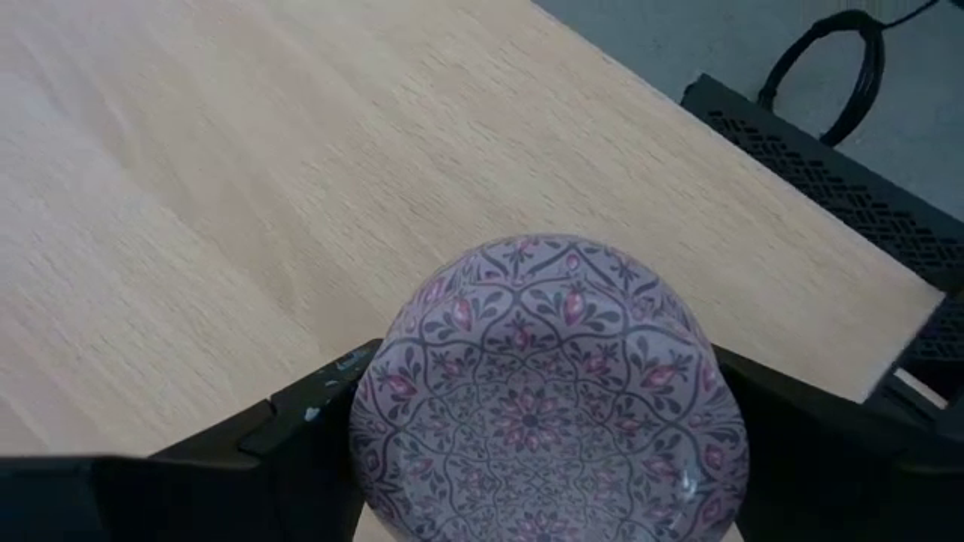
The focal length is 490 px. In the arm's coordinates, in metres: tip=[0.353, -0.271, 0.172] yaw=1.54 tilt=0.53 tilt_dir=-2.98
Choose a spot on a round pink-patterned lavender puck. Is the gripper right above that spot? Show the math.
Round pink-patterned lavender puck: at (550, 393)
Going straight down, the gripper lands at: (531, 356)
Offset right in the image ≈ 0.004 m
Offset up in the image ≈ -0.005 m
Image right, in the arm's axes = (cos(yaw), sin(yaw)) = (cos(1.54), sin(1.54)) = (0.031, 1.000)
Image up, in the arm's axes = (-sin(yaw), cos(yaw)) = (-1.000, 0.031)
Move = offset right × image right + offset up × image up = 0.004 × (0.031, 1.000) + (-0.005) × (-1.000, 0.031) = (0.005, 0.004) m
Goal = tip + move = (0.353, -0.271) + (0.005, 0.004) = (0.358, -0.267) m
Distance to move = √(0.005² + 0.004²) = 0.006 m
Lined up (within 0.02 m)? 0.006 < 0.02, so yes
